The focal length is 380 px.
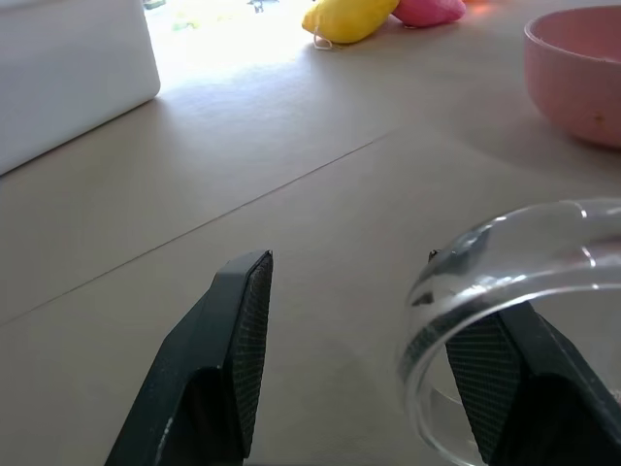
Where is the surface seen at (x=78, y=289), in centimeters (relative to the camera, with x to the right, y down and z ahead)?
(-11.4, 2.7, 18.5)

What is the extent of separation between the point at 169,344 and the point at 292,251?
12.9cm

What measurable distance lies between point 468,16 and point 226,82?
328 millimetres

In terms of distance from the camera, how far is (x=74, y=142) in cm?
31.3

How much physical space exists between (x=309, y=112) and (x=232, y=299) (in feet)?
0.90

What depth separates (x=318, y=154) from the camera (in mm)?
265

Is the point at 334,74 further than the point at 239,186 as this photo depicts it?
Yes

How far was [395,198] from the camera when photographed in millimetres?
221

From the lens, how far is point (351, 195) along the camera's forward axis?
227 millimetres

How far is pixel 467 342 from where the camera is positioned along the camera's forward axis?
0.08m

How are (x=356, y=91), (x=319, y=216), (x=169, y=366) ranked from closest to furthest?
(x=169, y=366), (x=319, y=216), (x=356, y=91)

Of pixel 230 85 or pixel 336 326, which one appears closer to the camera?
pixel 336 326

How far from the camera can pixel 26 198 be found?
254mm

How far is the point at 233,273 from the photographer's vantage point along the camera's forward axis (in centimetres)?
8.0

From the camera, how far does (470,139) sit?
26.0 centimetres

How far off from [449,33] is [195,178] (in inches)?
14.29

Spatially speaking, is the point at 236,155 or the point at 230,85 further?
the point at 230,85

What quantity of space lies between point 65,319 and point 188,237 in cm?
6.9

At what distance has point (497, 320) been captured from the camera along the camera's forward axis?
70 mm

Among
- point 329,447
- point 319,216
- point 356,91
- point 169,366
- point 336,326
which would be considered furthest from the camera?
point 356,91

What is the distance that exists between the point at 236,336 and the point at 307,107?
0.29 metres

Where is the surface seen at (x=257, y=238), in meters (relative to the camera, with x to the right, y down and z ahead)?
(-0.030, 0.002, 0.205)

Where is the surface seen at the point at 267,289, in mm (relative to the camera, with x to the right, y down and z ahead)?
(-11, 14, 94)
